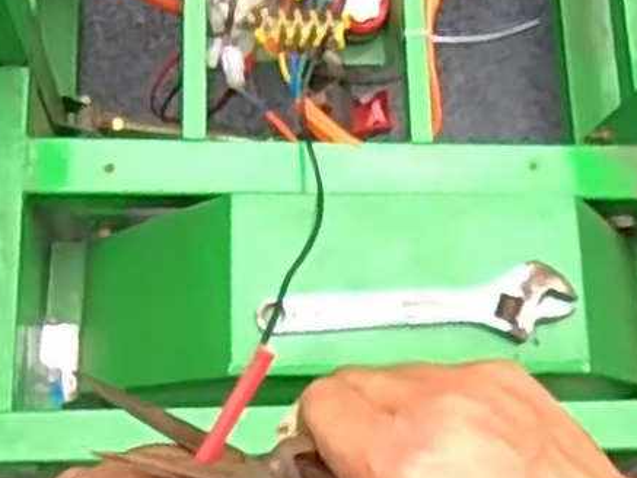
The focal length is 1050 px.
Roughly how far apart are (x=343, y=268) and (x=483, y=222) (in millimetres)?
118

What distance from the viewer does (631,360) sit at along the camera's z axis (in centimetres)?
101.6

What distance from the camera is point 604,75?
4.483ft

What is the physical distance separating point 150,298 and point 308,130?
0.690 ft

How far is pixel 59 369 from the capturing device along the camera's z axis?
0.96 meters

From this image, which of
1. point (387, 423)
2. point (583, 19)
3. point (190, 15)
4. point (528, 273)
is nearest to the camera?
point (387, 423)

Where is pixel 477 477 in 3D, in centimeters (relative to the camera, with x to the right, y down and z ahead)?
(4.6, 6.9, 31.1)

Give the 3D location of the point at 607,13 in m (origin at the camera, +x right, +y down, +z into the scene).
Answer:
(0.378, -0.296, 1.369)

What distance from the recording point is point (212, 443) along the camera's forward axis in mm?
295

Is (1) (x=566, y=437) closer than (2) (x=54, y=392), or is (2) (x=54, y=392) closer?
(1) (x=566, y=437)

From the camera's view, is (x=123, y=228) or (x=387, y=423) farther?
(x=123, y=228)

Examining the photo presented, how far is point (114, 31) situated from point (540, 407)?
124.5cm

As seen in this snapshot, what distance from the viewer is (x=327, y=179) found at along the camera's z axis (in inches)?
34.51

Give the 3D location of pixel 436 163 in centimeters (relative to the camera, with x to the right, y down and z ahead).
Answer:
(10.3, -6.6, 91.3)

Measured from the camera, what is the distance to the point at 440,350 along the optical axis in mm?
801

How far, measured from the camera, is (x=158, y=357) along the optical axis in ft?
3.12

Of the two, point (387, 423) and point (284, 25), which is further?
point (284, 25)

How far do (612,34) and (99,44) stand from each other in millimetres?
702

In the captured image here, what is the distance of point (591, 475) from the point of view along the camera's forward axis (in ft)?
1.07

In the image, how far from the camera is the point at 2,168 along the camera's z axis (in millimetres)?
859

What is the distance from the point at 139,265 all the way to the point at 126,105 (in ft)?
1.84

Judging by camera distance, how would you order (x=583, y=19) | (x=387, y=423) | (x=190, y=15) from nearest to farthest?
(x=387, y=423) → (x=190, y=15) → (x=583, y=19)

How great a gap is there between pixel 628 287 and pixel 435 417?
749mm
